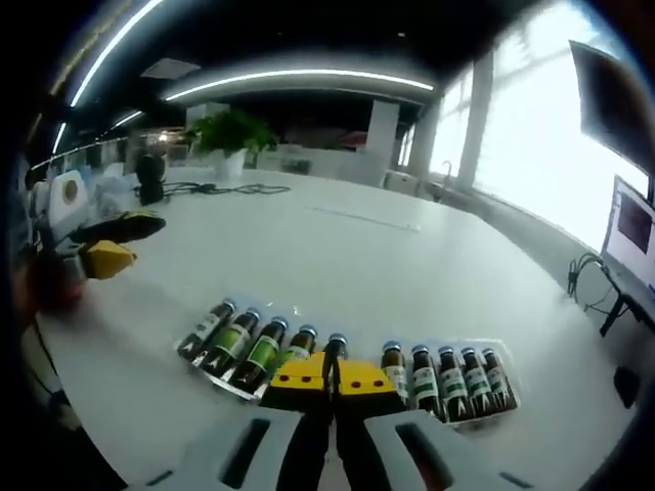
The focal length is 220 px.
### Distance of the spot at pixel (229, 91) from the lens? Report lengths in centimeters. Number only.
367.0

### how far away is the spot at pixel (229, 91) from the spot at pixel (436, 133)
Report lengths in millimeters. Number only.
4814

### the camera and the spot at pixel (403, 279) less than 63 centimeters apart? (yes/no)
Yes.

